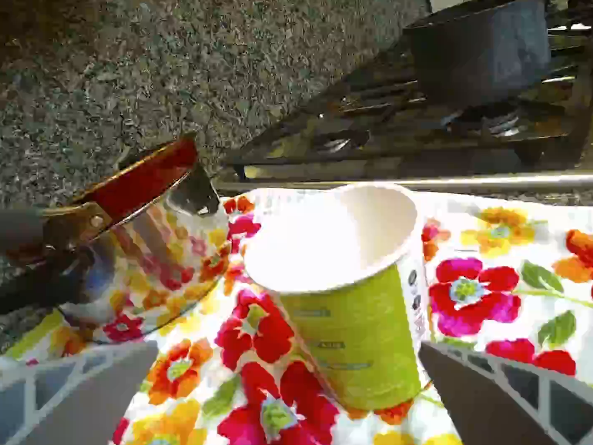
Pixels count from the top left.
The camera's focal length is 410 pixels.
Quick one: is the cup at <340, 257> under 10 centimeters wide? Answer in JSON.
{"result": true}

